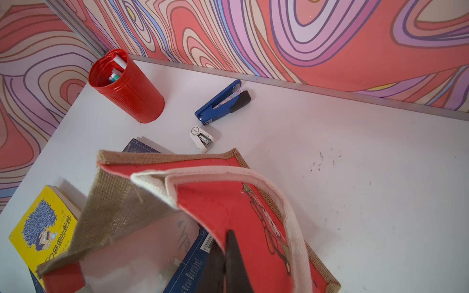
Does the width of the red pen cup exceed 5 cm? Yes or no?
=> yes
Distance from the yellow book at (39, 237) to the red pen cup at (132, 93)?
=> approx. 39.9 cm
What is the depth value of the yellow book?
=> approx. 39.9 cm
